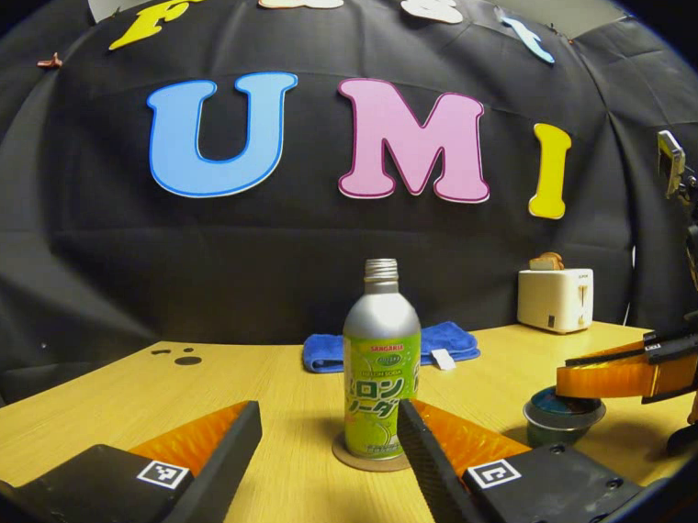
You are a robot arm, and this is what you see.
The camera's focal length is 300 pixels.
Along the camera's viewing axis, the spot at (366, 485) is 14.6 cm out.
Measured from the camera, the closer of the spot at (554, 269) and the spot at (295, 161) is the spot at (295, 161).
The estimated distance from the spot at (151, 204) to the spot at (186, 436) is 46.2 cm.
From the viewpoint of this photo, the spot at (498, 313) is 60.6 cm away.
The offset in depth of the spot at (212, 258) relative to the spot at (186, 436) is 37.0 cm.
